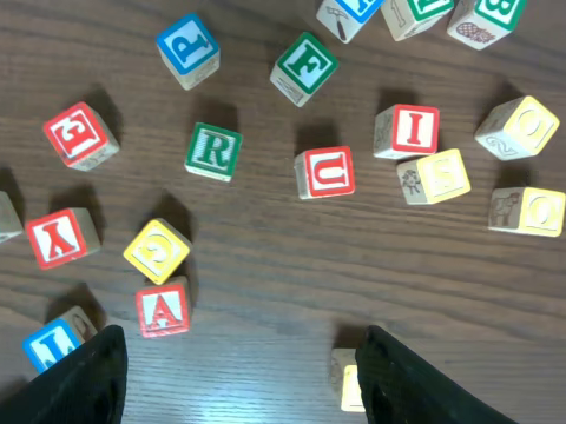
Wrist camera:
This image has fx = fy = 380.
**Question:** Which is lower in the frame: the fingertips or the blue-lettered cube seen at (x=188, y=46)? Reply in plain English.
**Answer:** The fingertips are lower in the frame.

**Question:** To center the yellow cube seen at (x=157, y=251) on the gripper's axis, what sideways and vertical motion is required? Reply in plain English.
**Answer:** Aligning the claw with the yellow cube seen at (x=157, y=251) in the gripper's frame takes 5.0 centimeters left and 5.2 centimeters down.

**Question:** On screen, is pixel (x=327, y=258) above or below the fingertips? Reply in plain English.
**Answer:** Pixel (x=327, y=258) appears above the fingertips in the camera image.

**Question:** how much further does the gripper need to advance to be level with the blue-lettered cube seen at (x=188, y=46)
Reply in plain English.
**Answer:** Counting only the direction the gripper points, the blue-lettered cube seen at (x=188, y=46) is ahead of the jaw tips by 18.4 centimeters.

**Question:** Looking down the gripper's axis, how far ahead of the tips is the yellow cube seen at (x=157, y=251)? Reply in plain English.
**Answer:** The approach depth from the fingertips to the yellow cube seen at (x=157, y=251) is about 12.9 centimeters.

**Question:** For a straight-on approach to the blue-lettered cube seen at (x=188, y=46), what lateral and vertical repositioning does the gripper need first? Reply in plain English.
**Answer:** Centering the claw on the blue-lettered cube seen at (x=188, y=46) means moving it 3.1 centimeters left and 6.0 centimeters up.

